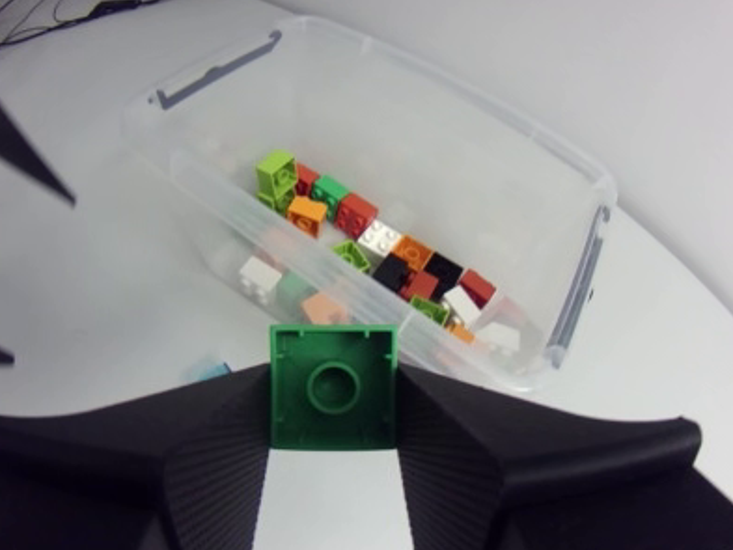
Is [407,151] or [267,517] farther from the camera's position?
[407,151]

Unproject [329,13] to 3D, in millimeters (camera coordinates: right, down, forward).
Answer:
(-58, -444, 624)

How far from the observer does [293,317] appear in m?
0.32

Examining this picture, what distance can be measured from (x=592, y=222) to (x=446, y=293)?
0.15m

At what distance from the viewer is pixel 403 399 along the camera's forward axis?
0.288ft

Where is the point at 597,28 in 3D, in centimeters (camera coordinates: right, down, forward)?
(28.1, -28.8, 38.8)

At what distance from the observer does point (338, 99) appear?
13.08 inches

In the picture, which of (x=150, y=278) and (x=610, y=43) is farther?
(x=610, y=43)

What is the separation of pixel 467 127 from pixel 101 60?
596mm

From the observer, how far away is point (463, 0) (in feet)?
1.56

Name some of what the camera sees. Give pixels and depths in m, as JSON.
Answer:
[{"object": "green brick", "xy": [334, 386], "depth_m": 0.097}, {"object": "container", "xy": [506, 125], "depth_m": 0.272}]

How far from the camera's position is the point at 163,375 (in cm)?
30.7

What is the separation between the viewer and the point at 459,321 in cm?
34.0

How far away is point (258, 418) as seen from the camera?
3.29 inches

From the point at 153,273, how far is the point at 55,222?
14.5cm

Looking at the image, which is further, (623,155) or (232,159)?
(623,155)

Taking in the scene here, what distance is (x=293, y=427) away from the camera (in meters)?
0.10

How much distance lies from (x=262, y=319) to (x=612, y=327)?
0.36m
